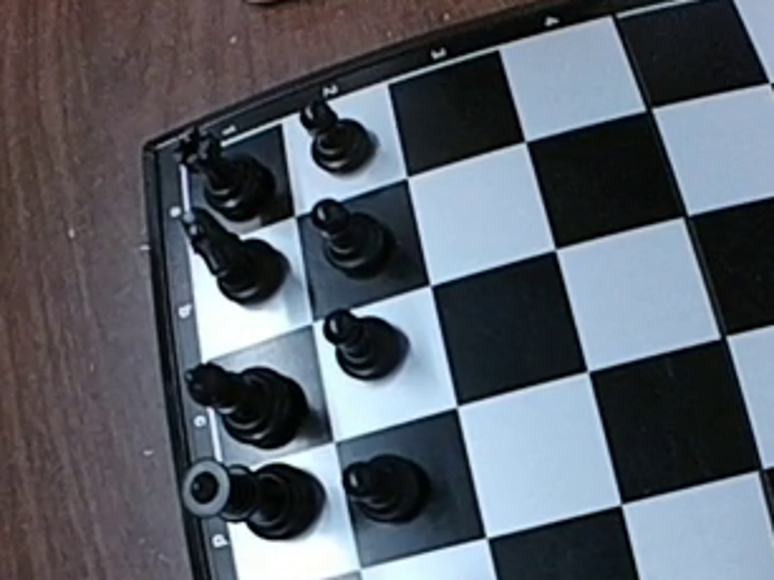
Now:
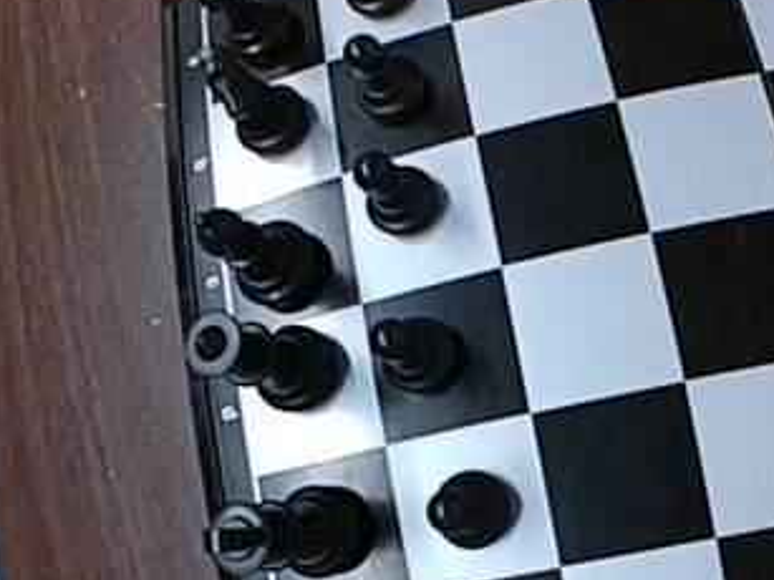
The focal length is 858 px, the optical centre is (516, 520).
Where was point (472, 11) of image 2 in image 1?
[426, 166]
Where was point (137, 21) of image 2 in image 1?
[120, 165]
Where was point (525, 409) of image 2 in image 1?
[482, 535]
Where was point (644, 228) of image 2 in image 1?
[582, 367]
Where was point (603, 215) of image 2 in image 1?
[546, 357]
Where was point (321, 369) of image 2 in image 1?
[301, 502]
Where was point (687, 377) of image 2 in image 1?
[623, 500]
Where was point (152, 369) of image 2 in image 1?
[147, 496]
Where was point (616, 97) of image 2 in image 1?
[555, 246]
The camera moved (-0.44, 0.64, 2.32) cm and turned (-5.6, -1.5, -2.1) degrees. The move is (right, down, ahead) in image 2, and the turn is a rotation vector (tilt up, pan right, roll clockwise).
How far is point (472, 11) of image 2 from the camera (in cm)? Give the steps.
Match in image 1: (426, 166)
Lens distortion: too large to triangulate
Depth ≈ 17.3 cm
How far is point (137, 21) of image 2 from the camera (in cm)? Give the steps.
Match in image 1: (120, 165)
Lens distortion: too large to triangulate
Depth ≈ 21.0 cm
